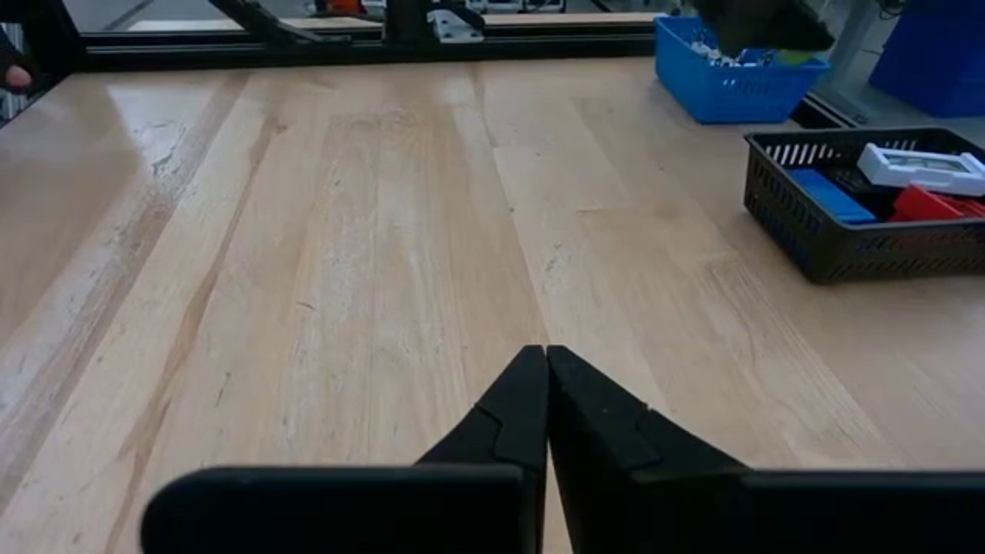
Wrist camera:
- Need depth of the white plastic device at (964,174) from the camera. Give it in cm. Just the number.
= 31.4
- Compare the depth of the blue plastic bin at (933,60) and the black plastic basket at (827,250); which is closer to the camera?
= black plastic basket
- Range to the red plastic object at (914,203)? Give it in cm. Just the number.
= 30.0
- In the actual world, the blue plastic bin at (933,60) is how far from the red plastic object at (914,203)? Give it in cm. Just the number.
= 305.9
